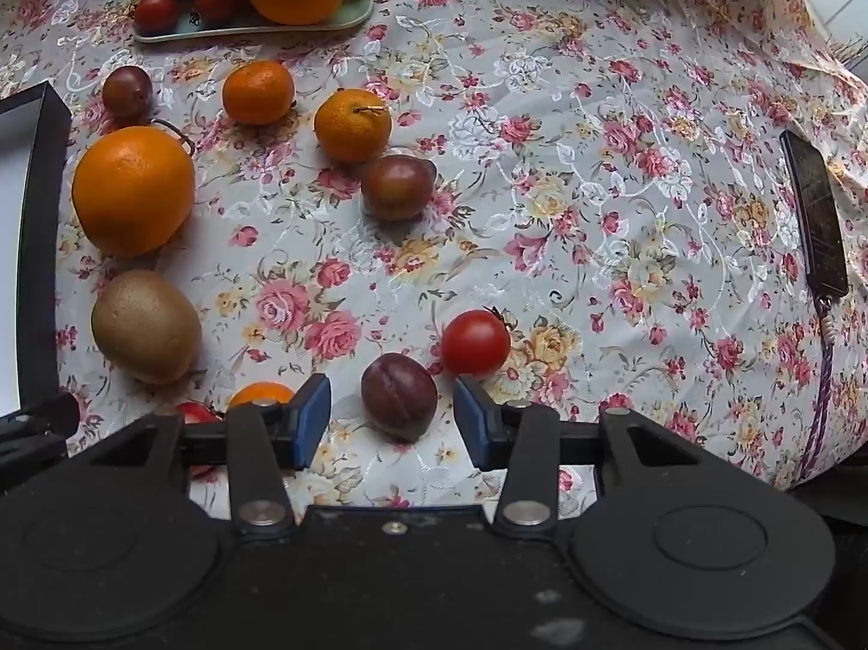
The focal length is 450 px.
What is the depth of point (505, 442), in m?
0.089
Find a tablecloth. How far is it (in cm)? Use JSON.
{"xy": [567, 120], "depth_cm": 27.5}
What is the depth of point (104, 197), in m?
0.172
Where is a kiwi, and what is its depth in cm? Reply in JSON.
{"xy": [145, 326], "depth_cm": 17.6}
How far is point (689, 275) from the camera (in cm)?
25.4
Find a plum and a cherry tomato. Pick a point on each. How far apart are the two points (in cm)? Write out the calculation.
Plum: at (399, 404), depth ≈ 19.1 cm
Cherry tomato: at (476, 343), depth ≈ 20.5 cm
Difference across the image ≈ 4.4 cm
Depth difference = 20.5 - 19.1 = 1.4 cm
Total distance = √(difference across the image² + depth difference²) = √(4.4² + 1.4²) = 4.6 cm
